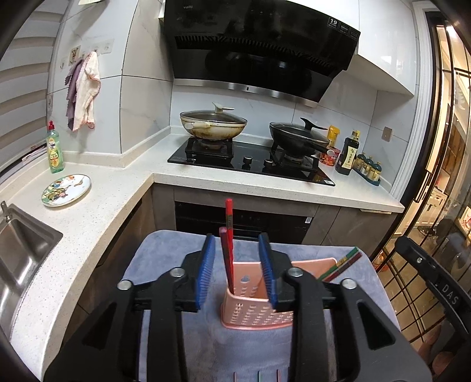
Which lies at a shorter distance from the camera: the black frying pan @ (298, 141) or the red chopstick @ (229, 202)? the red chopstick
